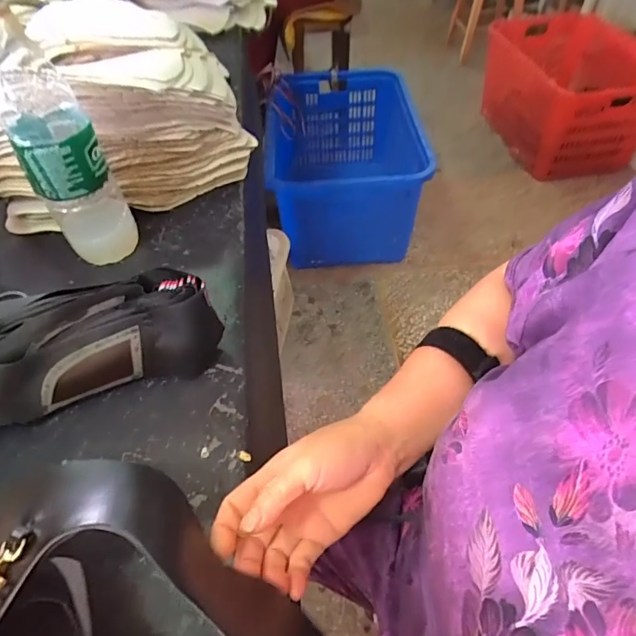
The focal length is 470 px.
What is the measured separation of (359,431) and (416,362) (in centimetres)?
7.3

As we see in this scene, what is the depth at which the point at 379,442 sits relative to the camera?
0.944ft

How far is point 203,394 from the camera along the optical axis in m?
0.370

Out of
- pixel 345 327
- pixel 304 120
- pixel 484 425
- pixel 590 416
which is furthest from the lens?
pixel 304 120

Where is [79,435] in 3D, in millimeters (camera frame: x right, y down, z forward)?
(-180, 89, 351)

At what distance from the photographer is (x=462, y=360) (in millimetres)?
319

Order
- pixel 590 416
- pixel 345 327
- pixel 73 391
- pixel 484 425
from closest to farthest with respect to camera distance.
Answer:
1. pixel 590 416
2. pixel 484 425
3. pixel 73 391
4. pixel 345 327

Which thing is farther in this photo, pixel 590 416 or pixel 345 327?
pixel 345 327

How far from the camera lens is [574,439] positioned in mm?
198

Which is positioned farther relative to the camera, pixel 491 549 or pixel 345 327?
pixel 345 327

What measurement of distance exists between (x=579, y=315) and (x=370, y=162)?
1.655m

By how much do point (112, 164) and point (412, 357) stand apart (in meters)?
0.364

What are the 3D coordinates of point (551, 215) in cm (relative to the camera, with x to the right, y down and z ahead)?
(82.9, -36.3, 165.4)

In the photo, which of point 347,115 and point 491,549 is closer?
point 491,549

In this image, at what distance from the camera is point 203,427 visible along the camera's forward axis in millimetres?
349

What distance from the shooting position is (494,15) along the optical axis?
2.336 meters

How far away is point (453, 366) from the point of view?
12.45 inches

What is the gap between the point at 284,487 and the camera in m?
0.261

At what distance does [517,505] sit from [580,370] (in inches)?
2.62

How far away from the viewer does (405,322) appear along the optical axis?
4.327 feet

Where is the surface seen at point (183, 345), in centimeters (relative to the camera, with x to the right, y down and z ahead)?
(-10.6, 2.1, 36.7)

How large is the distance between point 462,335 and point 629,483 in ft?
0.546

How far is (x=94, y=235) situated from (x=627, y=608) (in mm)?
468
